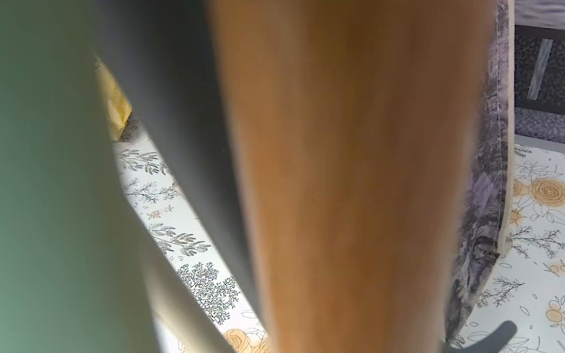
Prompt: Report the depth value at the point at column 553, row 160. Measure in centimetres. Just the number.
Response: 43.4

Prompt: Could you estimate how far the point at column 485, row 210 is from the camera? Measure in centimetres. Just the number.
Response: 33.5

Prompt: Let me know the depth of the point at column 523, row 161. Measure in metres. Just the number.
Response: 0.442

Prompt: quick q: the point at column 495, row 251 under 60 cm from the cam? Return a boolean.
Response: True

